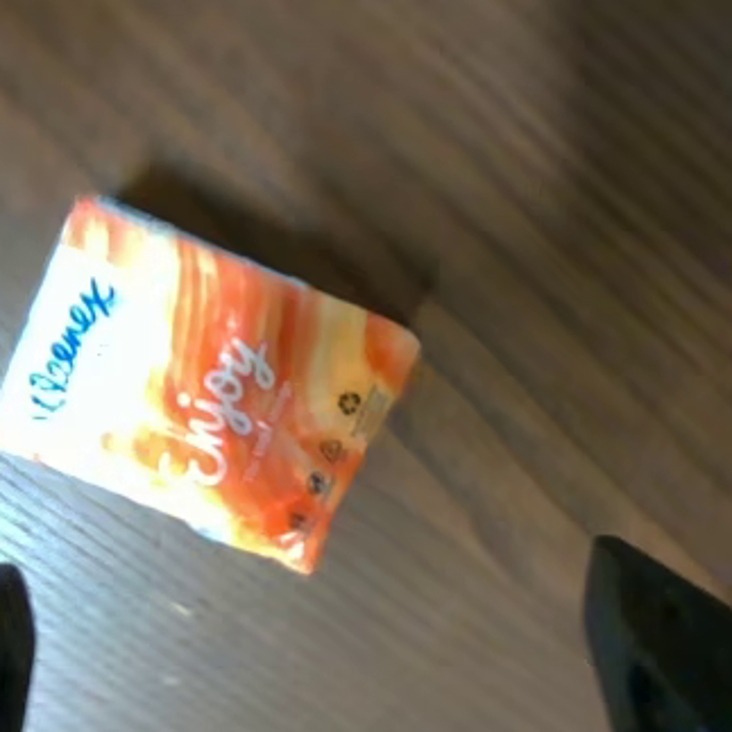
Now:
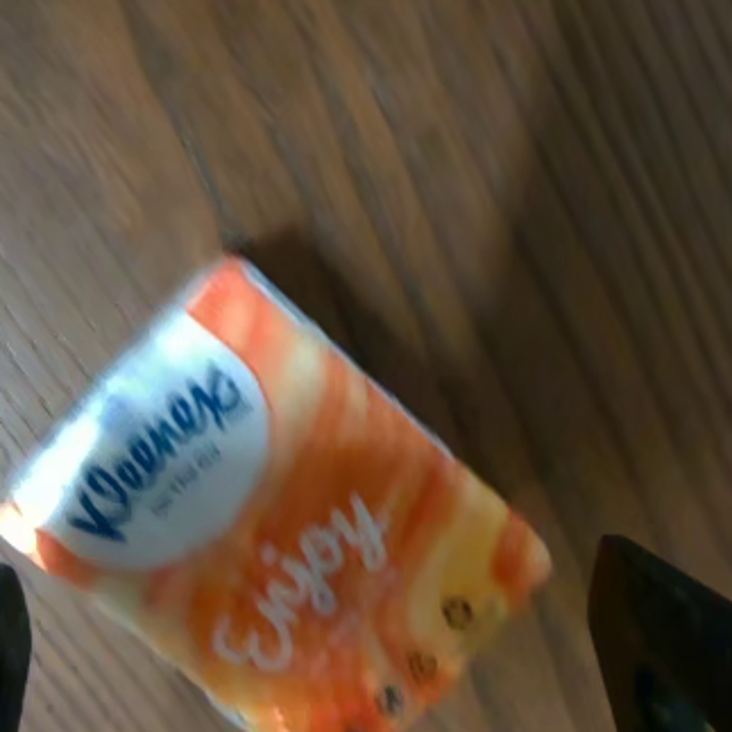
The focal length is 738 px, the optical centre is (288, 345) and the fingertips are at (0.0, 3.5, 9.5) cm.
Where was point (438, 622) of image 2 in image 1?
[337, 414]
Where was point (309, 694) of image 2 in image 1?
[252, 495]
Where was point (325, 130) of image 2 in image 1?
[149, 84]
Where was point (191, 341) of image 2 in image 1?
[71, 264]
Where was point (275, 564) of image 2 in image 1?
[190, 406]
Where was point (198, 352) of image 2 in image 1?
[78, 270]
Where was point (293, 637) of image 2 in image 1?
[225, 456]
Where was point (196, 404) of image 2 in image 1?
[87, 307]
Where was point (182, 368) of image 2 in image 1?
[72, 286]
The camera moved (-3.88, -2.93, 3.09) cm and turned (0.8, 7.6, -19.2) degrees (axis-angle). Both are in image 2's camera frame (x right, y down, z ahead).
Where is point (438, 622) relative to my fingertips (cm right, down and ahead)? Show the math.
Same point in image 1: (337, 414)
Lens distortion: small
Without the rotation = (337, 414) rotated by (-0.8, -7.6, 19.2) degrees = (214, 420)
Shift in x = 214 − 438 = -224 px
Pixels from centre = 214 − 288 = -74 px
Depth = (focal length × move right − pixels from centre × move ahead) ÷ shift = (738 × (-3.88) − (-74) × 3.09) ÷ (-224) = (-2863.44 − (-228.66)) ÷ (-224) = -2634.78 ÷ (-224) = 11.8 cm
Right of the camera = (x − centre x) × depth ÷ focal length = (438 − 288) × 11.8 ÷ 738 = 2.4 cm
Down from the camera = (y − centre y) × depth ÷ focal length = (622 − 345) × 11.8 ÷ 738 = 4.4 cm
From the fingertips = (right, down, depth) − fingertips = (2.4, 4.4, 11.8) − (0.0, 3.5, 9.5) = (2.4, 0.9, 2.3) cm
Between the fingers? no
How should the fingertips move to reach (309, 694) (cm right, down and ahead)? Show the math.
Same point in image 1: (252, 495)
Lens distortion: small
Without the rotation = (252, 495) rotated by (-0.8, -7.6, 19.2) degrees = (104, 471)
Shift in y = 471 − 694 = -223 px
Pixels from centre = 471 − 345 = 126 px
Depth = (focal length × move down − pixels from centre × move ahead) ÷ shift = (738 × (-2.93) − 126 × 3.09) ÷ (-223) = (-2162.34 − 389.34) ÷ (-223) = -2551.68 ÷ (-223) = 11.4 cm
Right of the camera = (x − centre x) × depth ÷ focal length = (309 − 288) × 11.4 ÷ 738 = 0.3 cm
Down from the camera = (y − centre y) × depth ÷ focal length = (694 − 345) × 11.4 ÷ 738 = 5.4 cm
From the fingertips = (right, down, depth) − fingertips = (0.3, 5.4, 11.4) − (0.0, 3.5, 9.5) = (0.3, 1.9, 1.9) cm
Between the fingers? no
